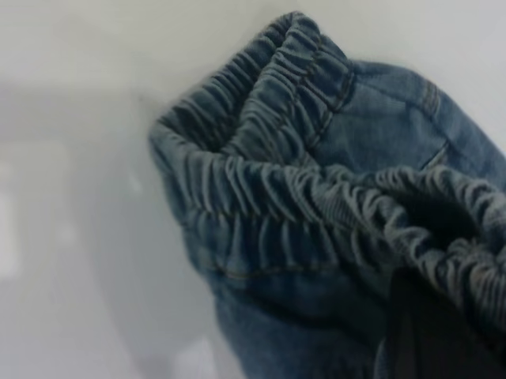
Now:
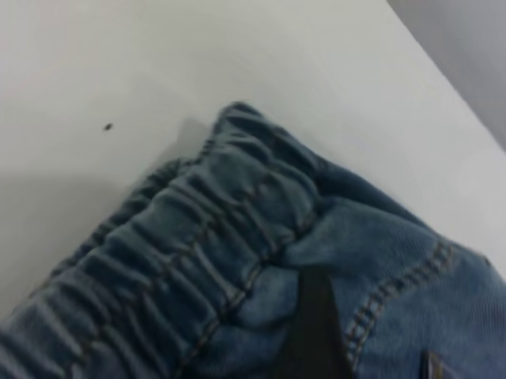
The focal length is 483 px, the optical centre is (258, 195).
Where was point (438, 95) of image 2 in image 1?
out of view
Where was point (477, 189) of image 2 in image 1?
out of view
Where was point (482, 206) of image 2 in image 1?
out of view
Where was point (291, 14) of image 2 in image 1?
out of view
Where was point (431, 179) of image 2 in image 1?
out of view
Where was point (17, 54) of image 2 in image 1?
out of view
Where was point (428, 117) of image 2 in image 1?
out of view
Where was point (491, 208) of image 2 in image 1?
out of view
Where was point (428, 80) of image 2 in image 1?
out of view
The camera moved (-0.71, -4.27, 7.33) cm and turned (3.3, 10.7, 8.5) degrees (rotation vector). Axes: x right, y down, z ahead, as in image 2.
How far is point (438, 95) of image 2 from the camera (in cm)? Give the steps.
In image 1: out of view, so can't triangulate
Depth by eye ≈ 32.9 cm
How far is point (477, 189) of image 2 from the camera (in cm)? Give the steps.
In image 1: out of view, so can't triangulate
Depth by eye ≈ 33.9 cm
